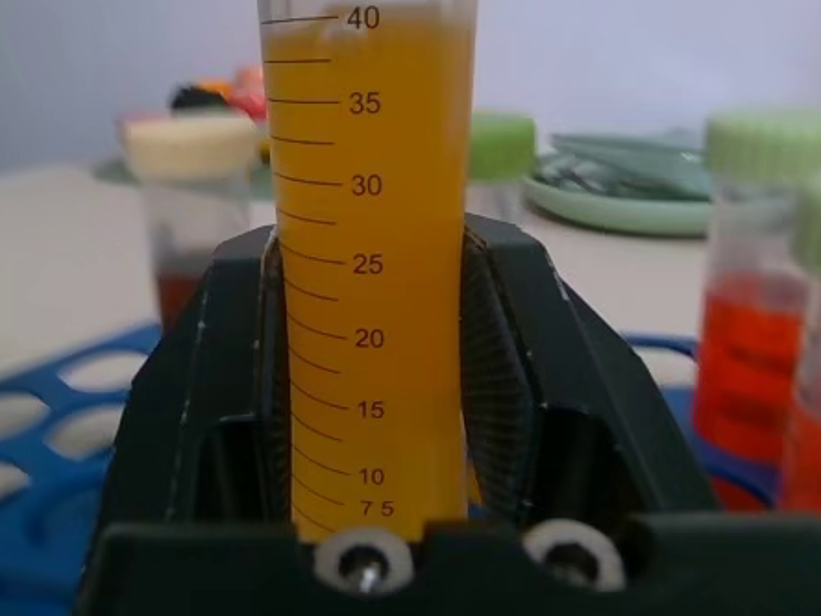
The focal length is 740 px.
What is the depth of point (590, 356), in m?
0.07
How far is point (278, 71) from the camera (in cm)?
8.4
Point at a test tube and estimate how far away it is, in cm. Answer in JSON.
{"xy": [762, 152], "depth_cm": 14.9}
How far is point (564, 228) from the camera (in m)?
0.51
